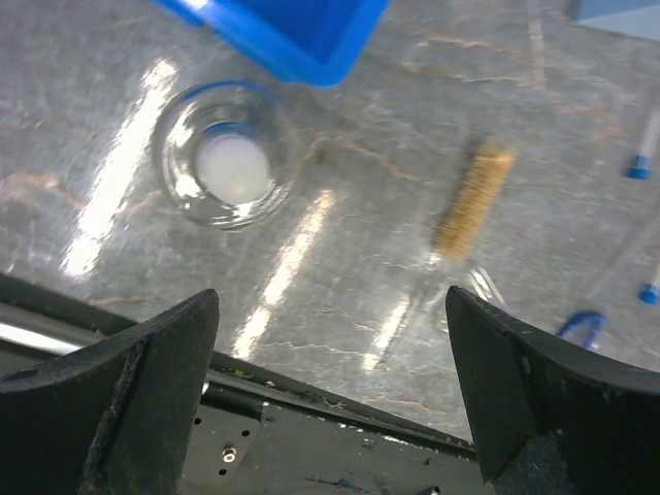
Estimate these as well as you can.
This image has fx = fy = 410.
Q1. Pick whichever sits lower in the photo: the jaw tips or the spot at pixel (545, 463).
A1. The spot at pixel (545, 463) is lower in the photo.

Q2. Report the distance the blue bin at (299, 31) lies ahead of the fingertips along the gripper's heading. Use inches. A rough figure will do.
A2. 7 in ahead.

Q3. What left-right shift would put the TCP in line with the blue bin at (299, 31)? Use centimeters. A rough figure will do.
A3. Close to 2 cm left.

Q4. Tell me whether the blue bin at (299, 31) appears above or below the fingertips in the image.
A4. In the image, the blue bin at (299, 31) is above the fingertips.

